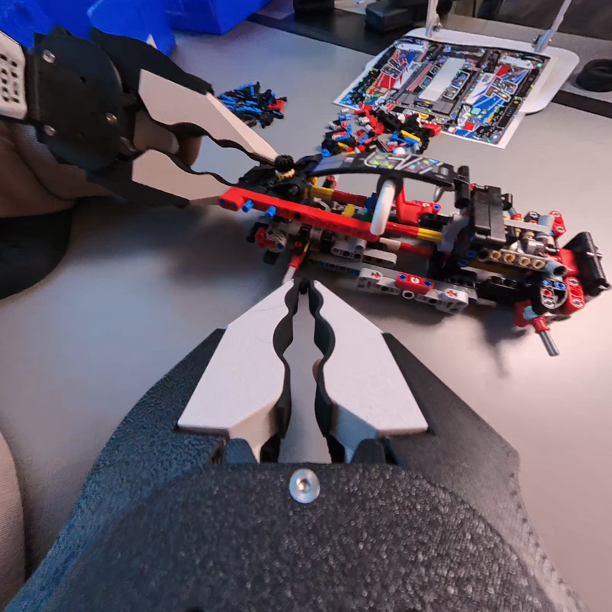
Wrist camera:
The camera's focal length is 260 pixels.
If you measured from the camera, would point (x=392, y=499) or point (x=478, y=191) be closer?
Point (x=392, y=499)
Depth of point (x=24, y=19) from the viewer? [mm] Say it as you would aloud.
Three hundred eighty-four millimetres
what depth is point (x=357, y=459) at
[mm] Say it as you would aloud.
Fifty-seven millimetres
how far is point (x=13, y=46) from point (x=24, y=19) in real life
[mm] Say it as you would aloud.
Four hundred fifty-three millimetres
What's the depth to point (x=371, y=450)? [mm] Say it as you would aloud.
Fifty-nine millimetres
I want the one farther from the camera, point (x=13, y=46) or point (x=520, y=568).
Point (x=13, y=46)
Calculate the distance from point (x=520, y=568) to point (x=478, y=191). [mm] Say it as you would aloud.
One hundred seventy-two millimetres
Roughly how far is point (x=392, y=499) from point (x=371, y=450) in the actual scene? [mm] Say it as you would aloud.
Eleven millimetres
